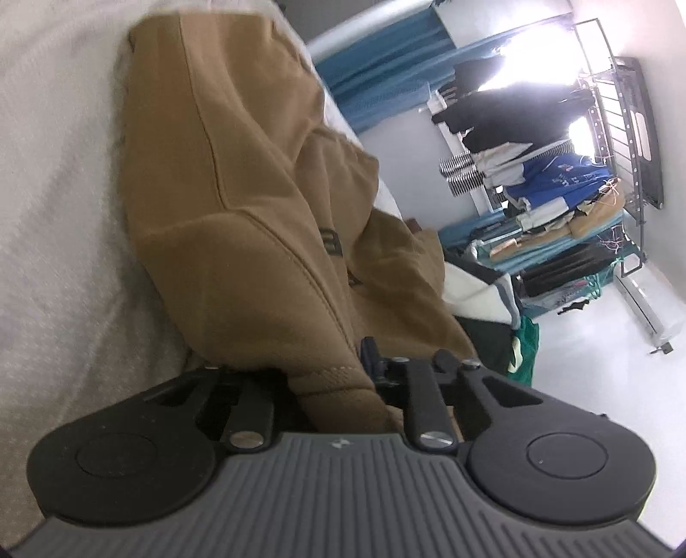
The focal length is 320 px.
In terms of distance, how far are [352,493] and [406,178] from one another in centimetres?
279.6

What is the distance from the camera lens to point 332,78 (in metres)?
2.114

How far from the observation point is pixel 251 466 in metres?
0.054

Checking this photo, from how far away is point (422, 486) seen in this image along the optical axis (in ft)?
0.160

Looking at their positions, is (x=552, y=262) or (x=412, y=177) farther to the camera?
(x=412, y=177)

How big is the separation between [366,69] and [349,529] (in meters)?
2.558

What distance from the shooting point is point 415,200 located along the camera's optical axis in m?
2.787

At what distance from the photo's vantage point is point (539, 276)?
1.980m

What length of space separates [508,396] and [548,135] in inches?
69.44

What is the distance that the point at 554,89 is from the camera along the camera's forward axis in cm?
128.3

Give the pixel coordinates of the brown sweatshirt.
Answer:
[240, 206]

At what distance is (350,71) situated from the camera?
2078 mm

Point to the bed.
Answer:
(52, 215)

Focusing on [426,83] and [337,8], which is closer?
[337,8]

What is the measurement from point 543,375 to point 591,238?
3.565ft

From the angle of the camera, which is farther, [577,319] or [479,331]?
[577,319]

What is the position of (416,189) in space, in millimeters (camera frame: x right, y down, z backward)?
(649, -696, -2716)

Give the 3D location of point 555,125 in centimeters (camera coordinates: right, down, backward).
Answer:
(112.6, -75.4, -130.4)

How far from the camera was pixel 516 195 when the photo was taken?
5.568 ft
